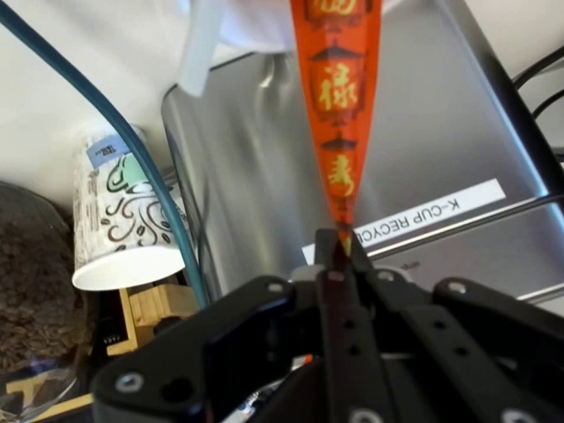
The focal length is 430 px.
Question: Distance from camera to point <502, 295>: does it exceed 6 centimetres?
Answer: yes

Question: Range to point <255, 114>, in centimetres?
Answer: 29.5 centimetres

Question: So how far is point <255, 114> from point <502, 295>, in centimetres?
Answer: 21.1 centimetres

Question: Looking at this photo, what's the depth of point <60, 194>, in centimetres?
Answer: 40.9 centimetres

